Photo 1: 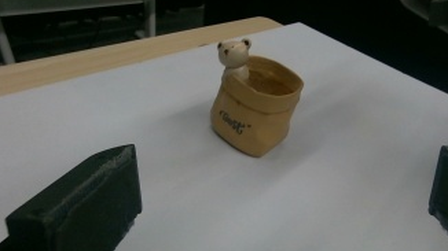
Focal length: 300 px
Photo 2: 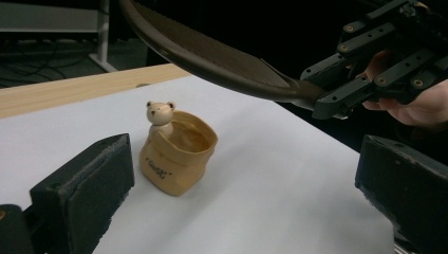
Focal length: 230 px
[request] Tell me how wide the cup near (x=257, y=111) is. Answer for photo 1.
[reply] 7.4 cm
